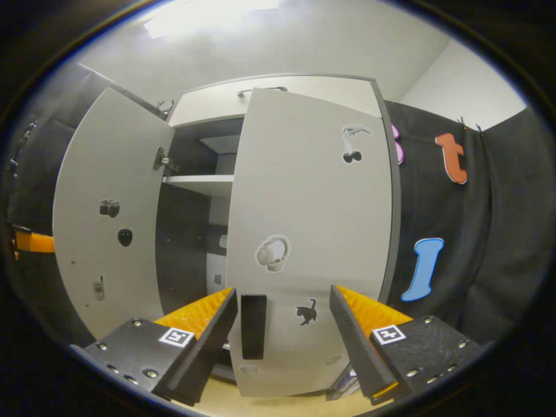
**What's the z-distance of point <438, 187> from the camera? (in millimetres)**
525 millimeters

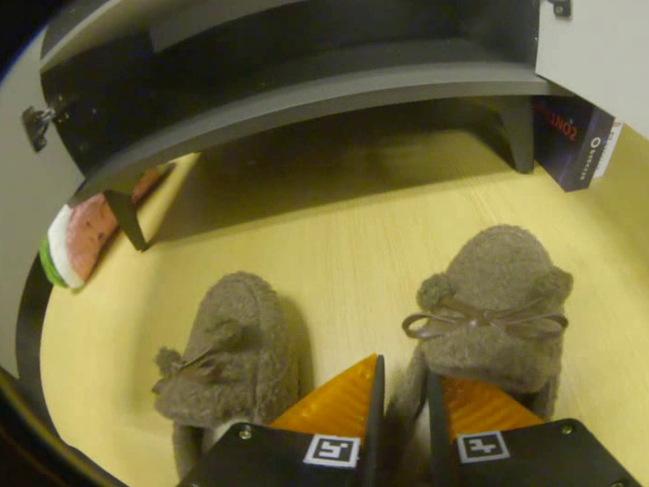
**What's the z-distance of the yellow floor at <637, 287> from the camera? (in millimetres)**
135 millimeters

